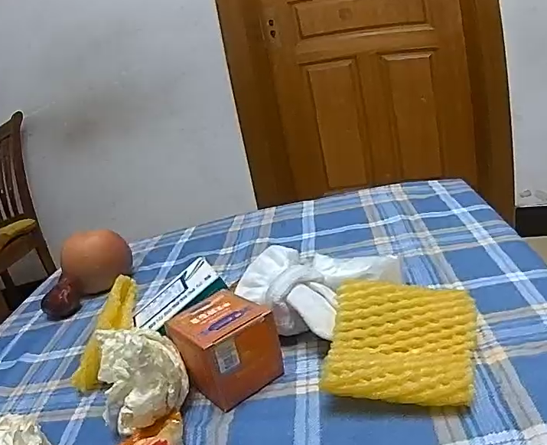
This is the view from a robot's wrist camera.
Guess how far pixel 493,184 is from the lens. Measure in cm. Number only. 164.7
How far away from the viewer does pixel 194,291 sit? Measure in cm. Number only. 30.3
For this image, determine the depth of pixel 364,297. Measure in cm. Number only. 25.2
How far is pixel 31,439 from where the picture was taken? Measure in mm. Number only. 192
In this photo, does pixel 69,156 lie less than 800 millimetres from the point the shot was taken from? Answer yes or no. no
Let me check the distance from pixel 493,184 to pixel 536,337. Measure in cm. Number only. 158.0
